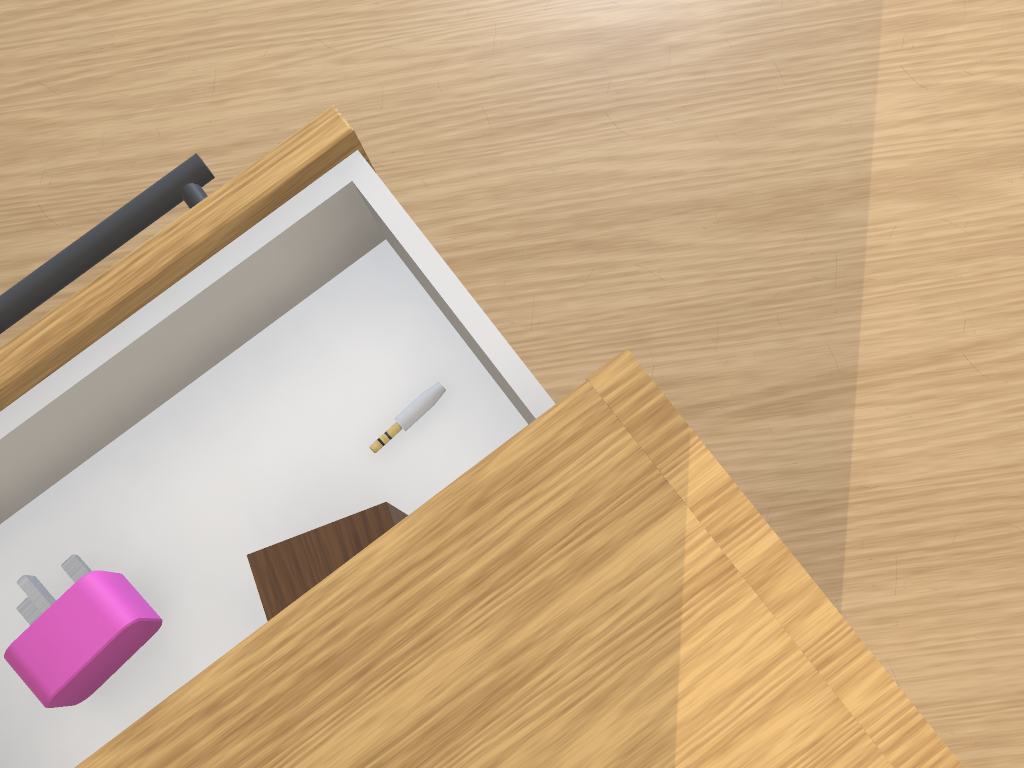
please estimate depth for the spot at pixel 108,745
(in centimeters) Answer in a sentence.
From the viewpoint of this photo, the spot at pixel 108,745 is 36.1 centimeters away.
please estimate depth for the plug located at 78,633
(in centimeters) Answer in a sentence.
From the viewpoint of this photo, the plug located at 78,633 is 42.9 centimeters away.
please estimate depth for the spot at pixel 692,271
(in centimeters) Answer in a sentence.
From the viewpoint of this photo, the spot at pixel 692,271 is 79.0 centimeters away.
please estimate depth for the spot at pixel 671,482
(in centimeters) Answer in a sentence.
From the viewpoint of this photo, the spot at pixel 671,482 is 36.2 centimeters away.
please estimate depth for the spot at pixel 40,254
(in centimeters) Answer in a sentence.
From the viewpoint of this photo, the spot at pixel 40,254 is 83.1 centimeters away.
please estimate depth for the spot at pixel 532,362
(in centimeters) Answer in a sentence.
From the viewpoint of this photo, the spot at pixel 532,362 is 78.6 centimeters away.
